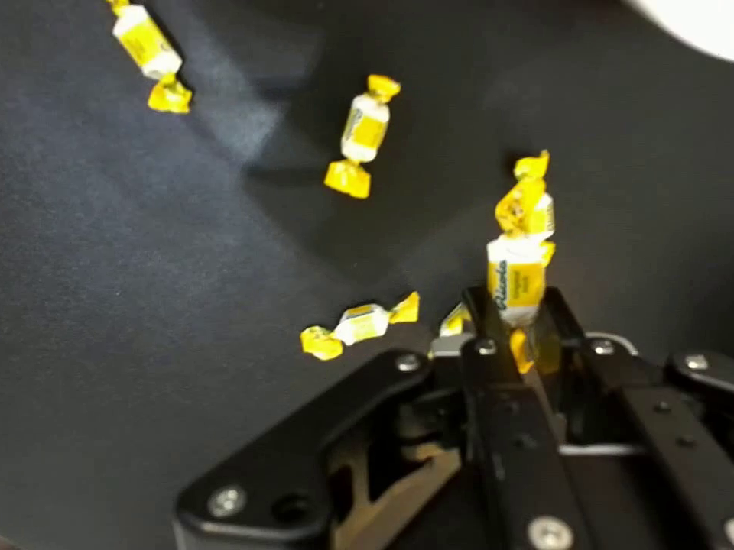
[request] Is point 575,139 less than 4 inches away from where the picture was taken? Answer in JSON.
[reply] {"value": false}
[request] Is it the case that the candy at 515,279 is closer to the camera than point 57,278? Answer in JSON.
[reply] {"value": true}
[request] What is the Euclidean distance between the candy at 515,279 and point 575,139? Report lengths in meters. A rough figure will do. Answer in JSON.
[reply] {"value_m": 0.14}
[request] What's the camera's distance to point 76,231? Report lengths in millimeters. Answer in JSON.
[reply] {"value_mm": 264}
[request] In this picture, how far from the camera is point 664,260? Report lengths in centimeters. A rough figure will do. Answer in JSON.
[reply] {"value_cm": 30}
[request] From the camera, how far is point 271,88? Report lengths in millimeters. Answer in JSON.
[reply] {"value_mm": 246}
